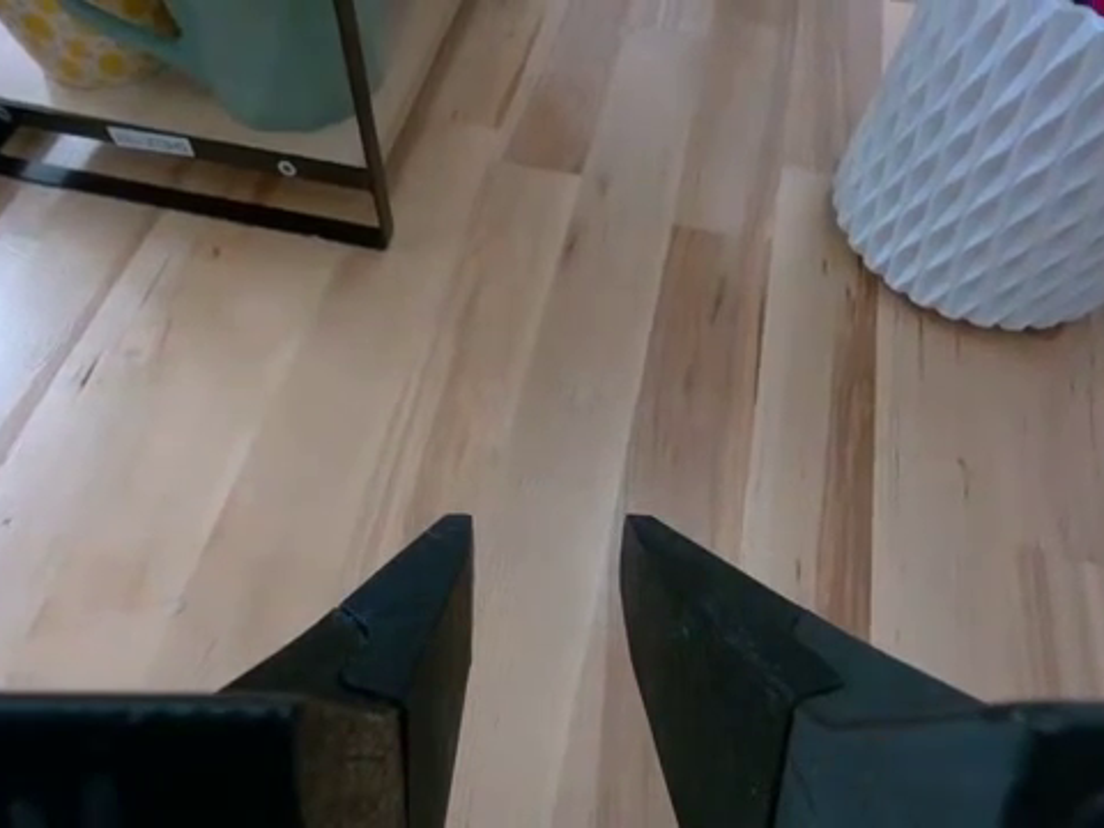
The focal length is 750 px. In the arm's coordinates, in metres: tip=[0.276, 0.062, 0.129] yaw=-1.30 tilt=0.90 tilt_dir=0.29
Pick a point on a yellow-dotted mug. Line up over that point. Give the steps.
Yellow-dotted mug: at (83, 58)
Going straight down, the gripper lands at: (539, 722)
Error right in the picture ≈ -0.174 m
Error up in the picture ≈ 0.236 m
Picture right, in the arm's axes = (cos(yaw), sin(yaw)) = (cos(-1.30), sin(-1.30)) = (0.267, -0.964)
Picture up, in the arm's axes = (-sin(yaw), cos(yaw)) = (0.964, 0.267)
Move = error right × picture right + error up × picture up = -0.174 × (0.267, -0.964) + 0.236 × (0.964, 0.267) = (0.181, 0.231) m
New position = tip + move = (0.276, 0.062) + (0.181, 0.231) = (0.457, 0.293) m
Distance to move = √(0.181² + 0.231²) = 0.293 m
Lined up before moving (within 0.02 m)? 0.293 ≥ 0.02, so no
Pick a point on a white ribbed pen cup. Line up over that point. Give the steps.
White ribbed pen cup: at (1029, 173)
Going straight down, the gripper lands at: (539, 722)
Error right in the picture ≈ 0.159 m
Error up in the picture ≈ 0.148 m
Picture right, in the arm's axes = (cos(yaw), sin(yaw)) = (cos(-1.30), sin(-1.30)) = (0.267, -0.964)
Picture up, in the arm's axes = (-sin(yaw), cos(yaw)) = (0.964, 0.267)
Move = error right × picture right + error up × picture up = 0.159 × (0.267, -0.964) + 0.148 × (0.964, 0.267) = (0.185, -0.114) m
New position = tip + move = (0.276, 0.062) + (0.185, -0.114) = (0.461, -0.052) m
Distance to move = √(0.185² + (-0.114)²) = 0.217 m
Lined up before moving (within 0.02 m)? 0.217 ≥ 0.02, so no
